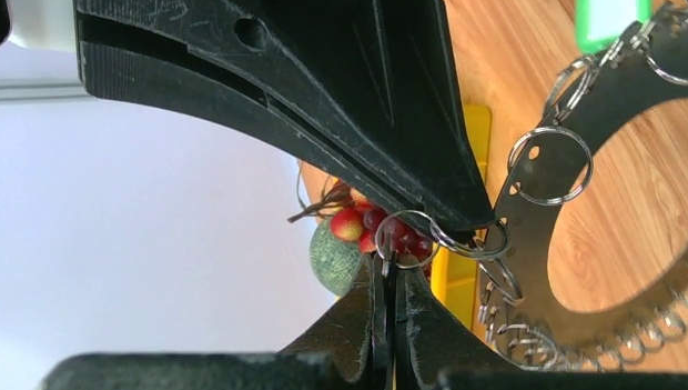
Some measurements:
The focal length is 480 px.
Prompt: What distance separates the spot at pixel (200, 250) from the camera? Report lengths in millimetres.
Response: roughly 859 mm

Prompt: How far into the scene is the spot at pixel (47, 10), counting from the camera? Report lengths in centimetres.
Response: roughly 13.8 cm

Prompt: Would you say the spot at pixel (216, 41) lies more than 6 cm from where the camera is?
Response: yes

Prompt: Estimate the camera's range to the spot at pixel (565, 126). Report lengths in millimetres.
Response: roughly 134 mm

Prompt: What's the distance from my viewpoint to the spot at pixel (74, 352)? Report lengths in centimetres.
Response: roughly 74.1 cm

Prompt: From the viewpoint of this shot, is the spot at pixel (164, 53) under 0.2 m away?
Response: yes

